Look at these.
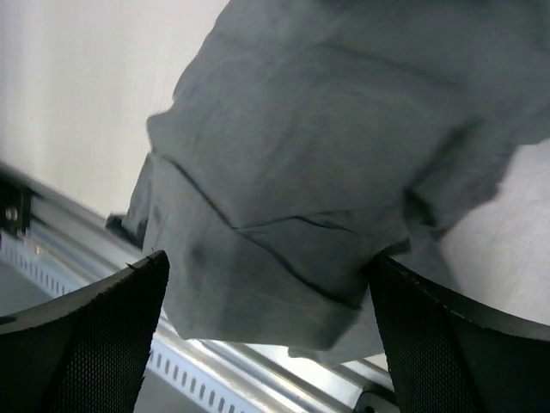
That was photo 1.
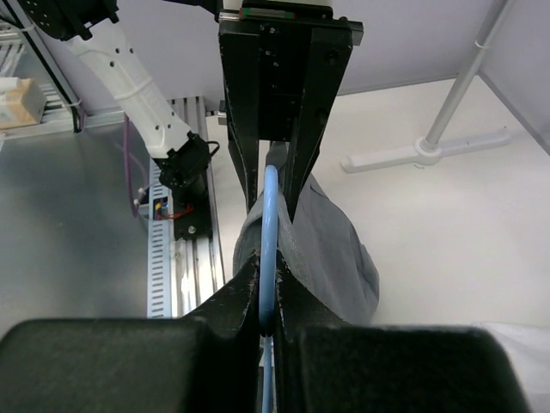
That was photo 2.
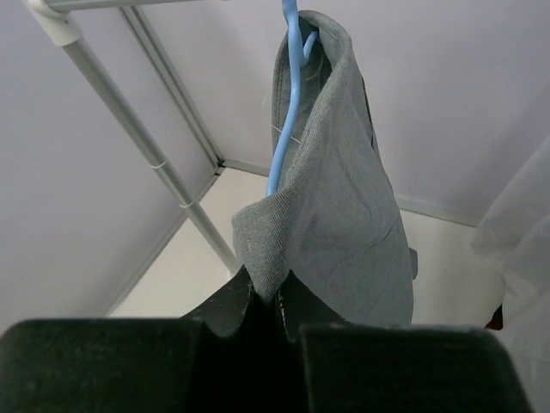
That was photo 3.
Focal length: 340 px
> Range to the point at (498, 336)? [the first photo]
64 millimeters
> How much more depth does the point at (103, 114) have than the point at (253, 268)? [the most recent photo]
556 millimeters
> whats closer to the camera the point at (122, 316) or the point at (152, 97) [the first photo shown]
The point at (122, 316)
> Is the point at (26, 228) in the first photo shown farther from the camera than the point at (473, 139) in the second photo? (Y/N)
N
